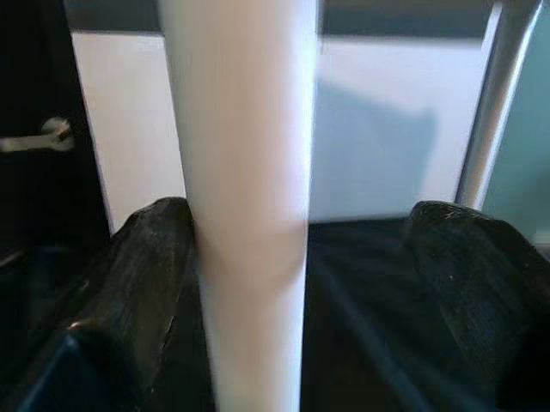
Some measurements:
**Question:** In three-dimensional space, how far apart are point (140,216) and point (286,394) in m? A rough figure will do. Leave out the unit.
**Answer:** 0.08

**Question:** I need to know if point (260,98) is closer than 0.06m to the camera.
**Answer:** no

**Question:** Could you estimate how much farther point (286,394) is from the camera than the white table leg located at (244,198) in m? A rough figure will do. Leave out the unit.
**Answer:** 0.03

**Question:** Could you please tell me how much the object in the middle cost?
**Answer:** Sorry, the photo can't show that.

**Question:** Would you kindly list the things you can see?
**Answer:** White tapered post, black gripper fingers, door handle, metal pole, pale panels

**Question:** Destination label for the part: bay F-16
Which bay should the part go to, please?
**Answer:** The part should go to bay F-16.

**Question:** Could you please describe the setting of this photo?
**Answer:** Indoors, apparently a room with a dark door

